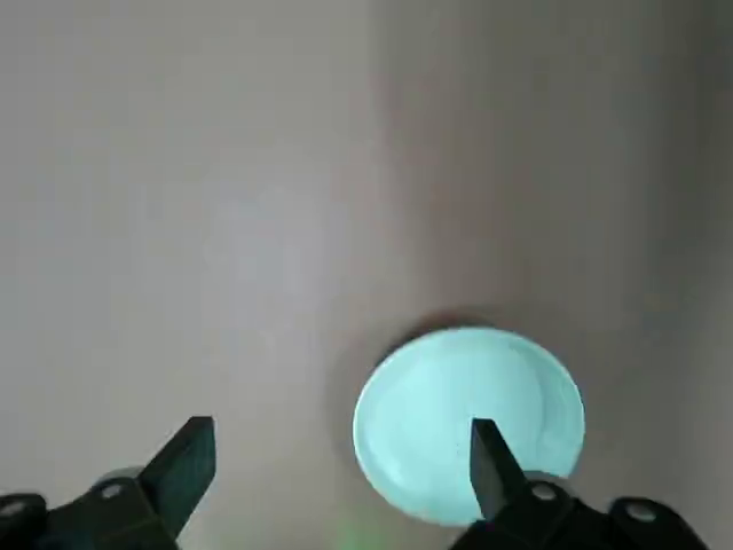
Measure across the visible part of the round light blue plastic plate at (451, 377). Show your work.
Actual span ≈ 19.1 cm
Edge pixels: (363, 470), (566, 370)
Apparent span = √((566 - 363)² + (470 - 370)²) = 226 px
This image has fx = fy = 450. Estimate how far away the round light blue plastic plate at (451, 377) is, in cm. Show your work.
Distance from the camera = focal length × actual span / apparent span = 450 × 19.1 / 226 = 38.0 cm
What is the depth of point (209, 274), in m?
0.37
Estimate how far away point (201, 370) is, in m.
0.40
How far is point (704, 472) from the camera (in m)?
0.40
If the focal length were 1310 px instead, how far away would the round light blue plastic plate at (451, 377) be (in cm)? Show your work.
Distance from the camera = focal length × actual span / apparent span = 1310 × 19.1 / 226 = 110.7 cm
